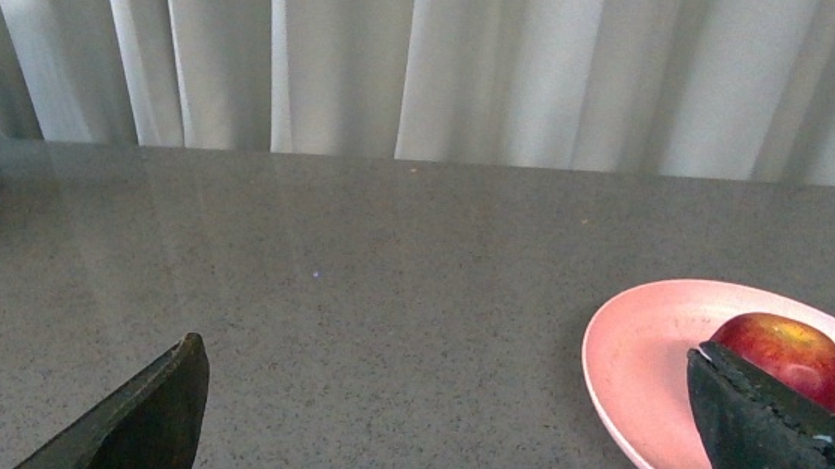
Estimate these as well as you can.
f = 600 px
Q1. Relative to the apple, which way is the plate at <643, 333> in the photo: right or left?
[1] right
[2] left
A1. 2

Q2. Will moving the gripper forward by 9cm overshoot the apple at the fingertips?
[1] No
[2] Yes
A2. 1

